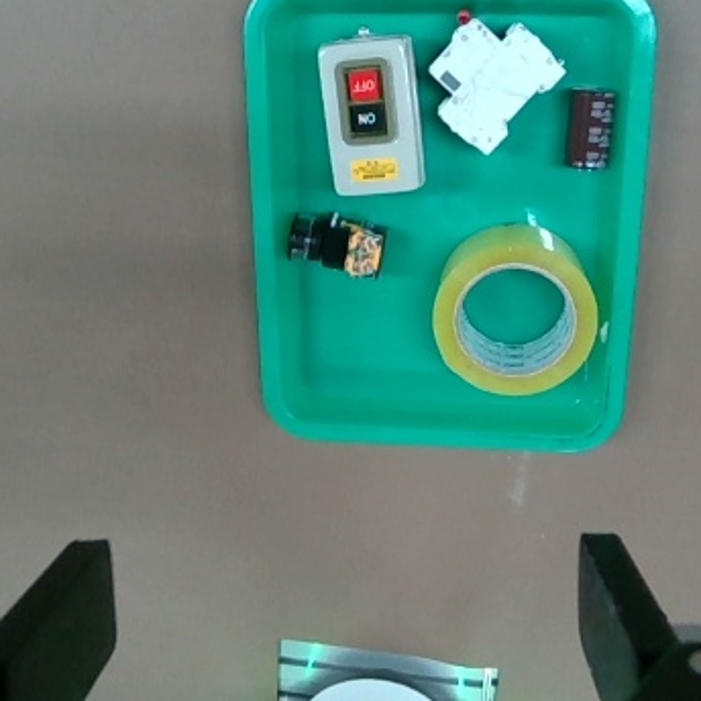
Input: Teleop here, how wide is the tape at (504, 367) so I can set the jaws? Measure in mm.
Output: 107 millimeters
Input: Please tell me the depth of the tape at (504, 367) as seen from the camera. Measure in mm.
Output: 551 millimeters
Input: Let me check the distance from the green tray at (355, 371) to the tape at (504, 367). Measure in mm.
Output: 121 millimeters
